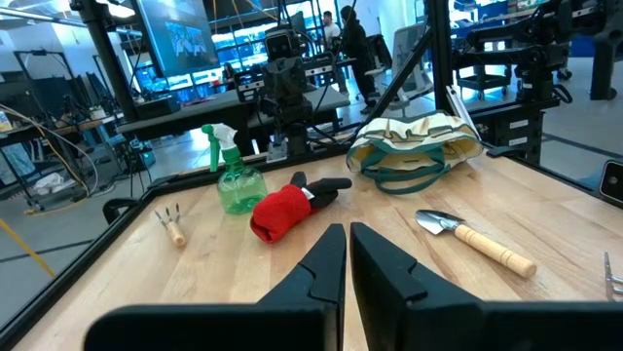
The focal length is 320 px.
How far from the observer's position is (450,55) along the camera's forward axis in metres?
0.70

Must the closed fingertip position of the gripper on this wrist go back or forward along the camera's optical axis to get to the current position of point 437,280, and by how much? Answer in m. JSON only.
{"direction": "back", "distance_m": 0.044}

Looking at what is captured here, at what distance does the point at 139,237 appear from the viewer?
567 millimetres

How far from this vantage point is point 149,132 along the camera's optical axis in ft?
3.49

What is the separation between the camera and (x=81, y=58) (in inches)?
193.69

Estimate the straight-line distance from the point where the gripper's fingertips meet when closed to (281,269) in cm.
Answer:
30.6

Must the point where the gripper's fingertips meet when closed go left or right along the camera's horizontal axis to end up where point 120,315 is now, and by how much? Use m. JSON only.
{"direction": "left", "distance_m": 0.032}

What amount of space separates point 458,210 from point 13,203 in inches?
237.39

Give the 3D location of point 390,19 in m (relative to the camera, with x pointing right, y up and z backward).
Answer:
(1.050, 2.181, -4.287)

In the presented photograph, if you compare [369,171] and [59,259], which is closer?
[369,171]

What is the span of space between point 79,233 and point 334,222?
3.38 meters

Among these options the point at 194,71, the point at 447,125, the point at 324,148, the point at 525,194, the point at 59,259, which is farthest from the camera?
the point at 59,259

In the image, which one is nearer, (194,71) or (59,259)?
(194,71)

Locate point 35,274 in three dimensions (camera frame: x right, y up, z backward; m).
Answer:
(-2.143, -0.736, -2.400)

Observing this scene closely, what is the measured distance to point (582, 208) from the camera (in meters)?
0.38

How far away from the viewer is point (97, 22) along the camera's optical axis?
0.99 meters

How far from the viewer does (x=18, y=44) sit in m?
4.35

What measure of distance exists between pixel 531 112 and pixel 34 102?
494.6 cm

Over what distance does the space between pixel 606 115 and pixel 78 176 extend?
588.8 cm

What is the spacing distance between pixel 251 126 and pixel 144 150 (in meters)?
4.05

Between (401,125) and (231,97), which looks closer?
(401,125)

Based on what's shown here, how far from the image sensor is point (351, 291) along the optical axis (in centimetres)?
33.7

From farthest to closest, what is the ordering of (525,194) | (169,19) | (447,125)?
1. (169,19)
2. (447,125)
3. (525,194)

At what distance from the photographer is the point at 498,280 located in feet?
1.00

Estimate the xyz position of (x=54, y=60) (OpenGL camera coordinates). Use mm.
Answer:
(-3702, 1680, -4455)

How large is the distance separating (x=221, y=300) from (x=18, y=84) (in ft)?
16.16

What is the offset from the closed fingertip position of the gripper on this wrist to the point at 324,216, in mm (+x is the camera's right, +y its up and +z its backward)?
(7, -41, -389)
